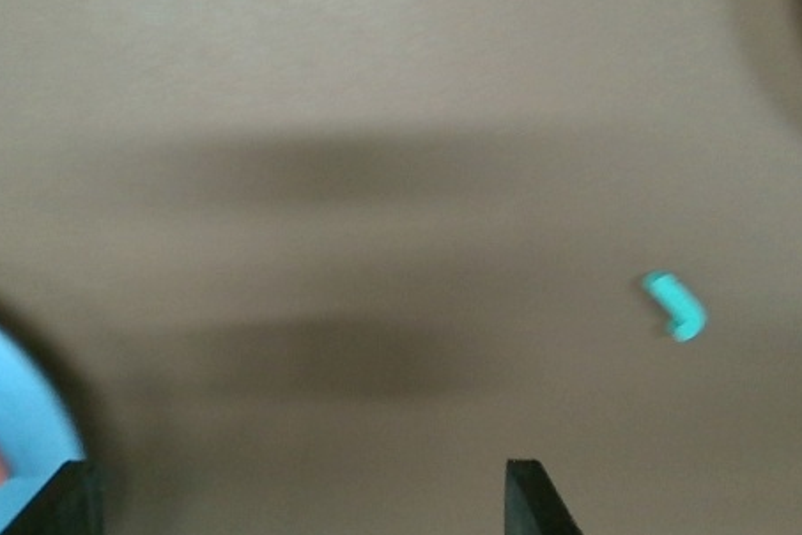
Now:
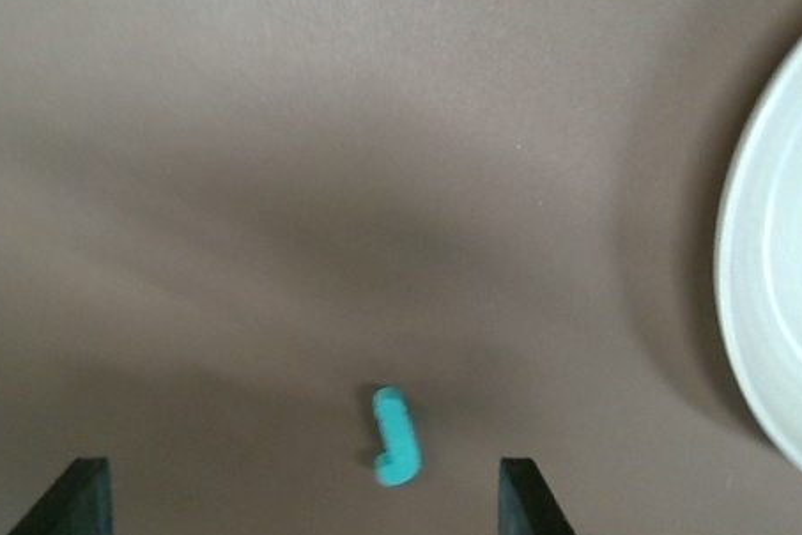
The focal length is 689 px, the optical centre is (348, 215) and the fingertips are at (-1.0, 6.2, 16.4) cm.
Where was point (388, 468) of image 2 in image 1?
[681, 328]
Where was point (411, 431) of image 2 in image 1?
[687, 293]
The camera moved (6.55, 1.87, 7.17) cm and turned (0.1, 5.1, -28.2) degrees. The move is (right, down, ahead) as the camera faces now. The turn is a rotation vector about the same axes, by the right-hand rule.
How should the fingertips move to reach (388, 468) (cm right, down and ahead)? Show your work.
Match in image 1: (681, 328)
Lens distortion: small
Corrected for the turn = (681, 328) rotated by (-0.1, -5.1, 28.2) degrees = (522, 450)
Parallax in x = 522 − 388 = 134 px
Pixels from centre = 522 − 348 = 174 px
Depth = (focal length × move right − pixels from centre × move ahead) / parallax = (689 × 6.55 − 174 × 7.17) / 134 = (4512.95 − 1247.58) / 134 = 3265.37 / 134 = 24.4 cm
Right of the camera = (x − centre x) × depth / focal length = (388 − 348) × 24.4 / 689 = 1.4 cm
Down from the camera = (y − centre y) × depth / focal length = (468 − 215) × 24.4 / 689 = 9.0 cm
From the fingertips = (right, down, depth) − fingertips = (1.4, 9.0, 24.4) − (-1.0, 6.2, 16.4) = (2.4, 2.8, 8.0) cm
Would closing now pinch that exact spot? no
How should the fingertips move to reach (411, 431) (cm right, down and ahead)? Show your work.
Match in image 1: (687, 293)
Lens distortion: small
Corrected for the turn = (687, 293) rotated by (-0.1, -5.1, 28.2) degrees = (543, 423)
Parallax in x = 543 − 411 = 132 px
Pixels from centre = 543 − 348 = 195 px
Depth = (focal length × move right − pixels from centre × move ahead) / parallax = (689 × 6.55 − 195 × 7.17) / 132 = (4512.95 − 1398.15) / 132 = 3114.8 / 132 = 23.6 cm
Right of the camera = (x − centre x) × depth / focal length = (411 − 348) × 23.6 / 689 = 2.2 cm
Down from the camera = (y − centre y) × depth / focal length = (431 − 215) × 23.6 / 689 = 7.4 cm
From the fingertips = (right, down, depth) − fingertips = (2.2, 7.4, 23.6) − (-1.0, 6.2, 16.4) = (3.2, 1.2, 7.2) cm
Would closing now pinch that exact spot? no
